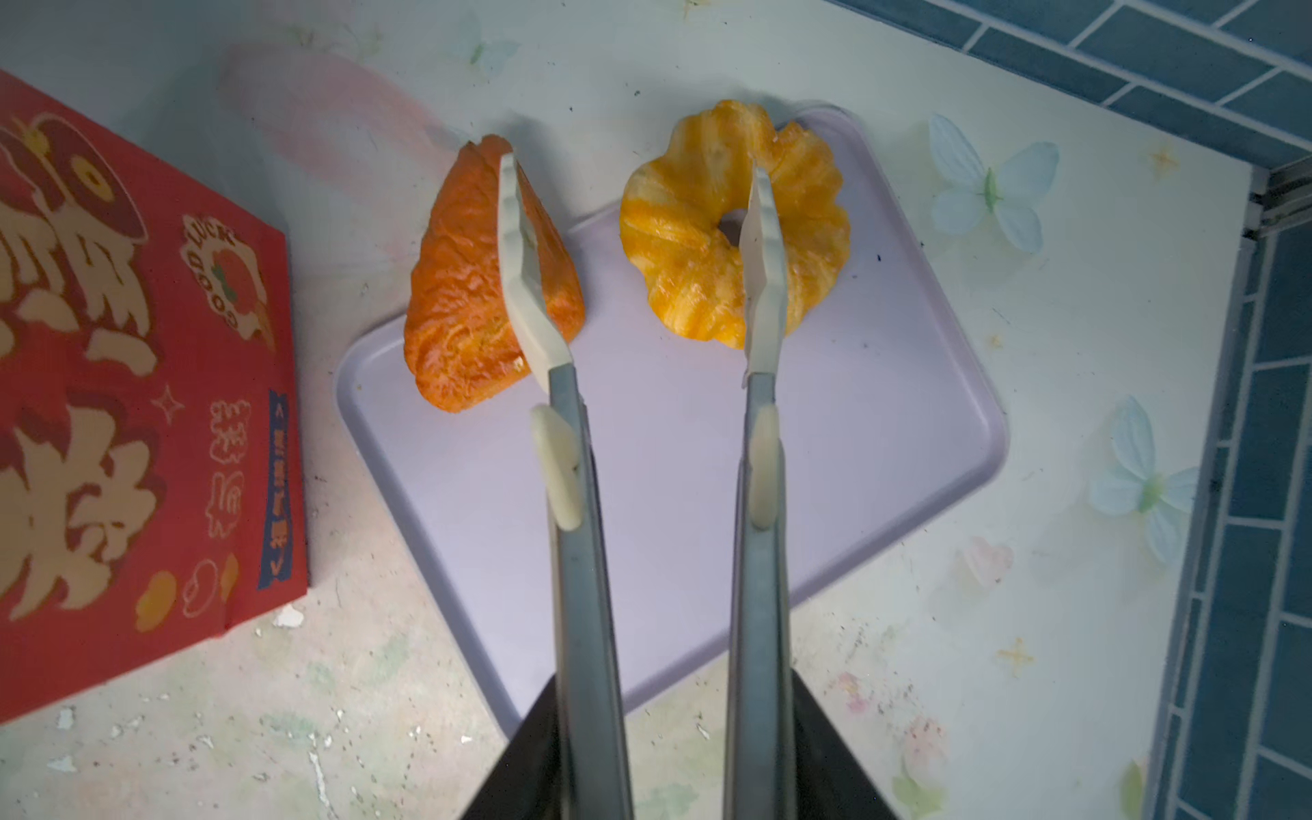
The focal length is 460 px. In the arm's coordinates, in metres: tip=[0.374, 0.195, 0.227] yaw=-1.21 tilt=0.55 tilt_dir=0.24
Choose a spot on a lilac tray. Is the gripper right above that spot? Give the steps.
Lilac tray: pixel (711, 440)
Where the gripper would land: (638, 540)
Error right in the picture ≈ 0.049 m
Error up in the picture ≈ 0.061 m
Picture right, in the arm's axes = (cos(yaw), sin(yaw)) = (cos(-1.21), sin(-1.21)) = (0.353, -0.936)
Picture up, in the arm's axes = (-sin(yaw), cos(yaw)) = (0.936, 0.353)
Move = error right × picture right + error up × picture up = 0.049 × (0.353, -0.936) + 0.061 × (0.936, 0.353) = (0.074, -0.024) m
Goal = tip + move = (0.374, 0.195) + (0.074, -0.024) = (0.448, 0.171) m
Length of the move = √(0.074² + (-0.024)²) = 0.078 m
Lined up (within 0.02 m)? 0.078 ≥ 0.02, so no
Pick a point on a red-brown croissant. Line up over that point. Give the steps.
Red-brown croissant: pixel (475, 283)
Where the gripper would land: (638, 540)
Error right in the picture ≈ -0.088 m
Error up in the picture ≈ 0.135 m
Picture right, in the arm's axes = (cos(yaw), sin(yaw)) = (cos(-1.21), sin(-1.21)) = (0.353, -0.936)
Picture up, in the arm's axes = (-sin(yaw), cos(yaw)) = (0.936, 0.353)
Move = error right × picture right + error up × picture up = -0.088 × (0.353, -0.936) + 0.135 × (0.936, 0.353) = (0.095, 0.130) m
Goal = tip + move = (0.374, 0.195) + (0.095, 0.130) = (0.469, 0.325) m
Length of the move = √(0.095² + 0.130²) = 0.161 m
Lined up before moving (within 0.02 m)? 0.161 ≥ 0.02, so no
